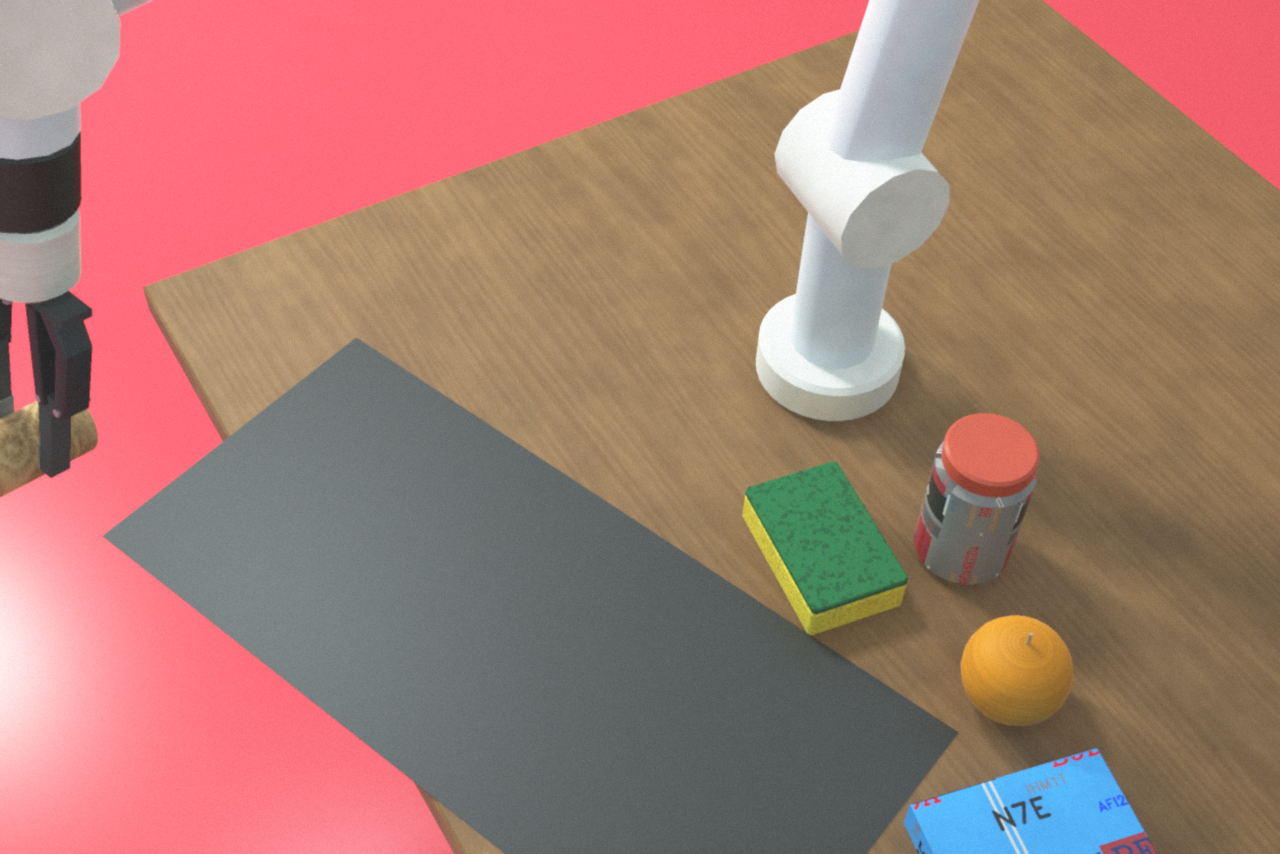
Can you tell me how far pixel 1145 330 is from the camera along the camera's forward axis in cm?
122.8

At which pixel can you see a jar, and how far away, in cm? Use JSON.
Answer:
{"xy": [976, 498], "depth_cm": 100.0}

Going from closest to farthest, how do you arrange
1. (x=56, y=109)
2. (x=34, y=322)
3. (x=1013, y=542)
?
(x=56, y=109)
(x=34, y=322)
(x=1013, y=542)

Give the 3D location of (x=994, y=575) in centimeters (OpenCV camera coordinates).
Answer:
(23.4, 9.8, 106.4)

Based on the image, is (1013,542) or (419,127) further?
(419,127)

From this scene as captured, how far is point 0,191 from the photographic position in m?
0.751

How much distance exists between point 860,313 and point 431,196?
1.278ft

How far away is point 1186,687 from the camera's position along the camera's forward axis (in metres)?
1.024

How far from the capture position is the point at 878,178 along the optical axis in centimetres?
99.5

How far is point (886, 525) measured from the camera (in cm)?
110.0

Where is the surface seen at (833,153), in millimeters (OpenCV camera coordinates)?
(122, -173, 1017)

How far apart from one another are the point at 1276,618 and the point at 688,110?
63.4cm

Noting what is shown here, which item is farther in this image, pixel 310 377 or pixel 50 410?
pixel 310 377

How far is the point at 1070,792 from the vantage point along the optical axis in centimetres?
94.6

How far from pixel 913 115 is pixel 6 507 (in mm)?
1356

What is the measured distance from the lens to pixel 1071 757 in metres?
0.961

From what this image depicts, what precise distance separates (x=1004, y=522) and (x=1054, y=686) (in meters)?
0.110

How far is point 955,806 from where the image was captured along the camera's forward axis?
93.8 cm
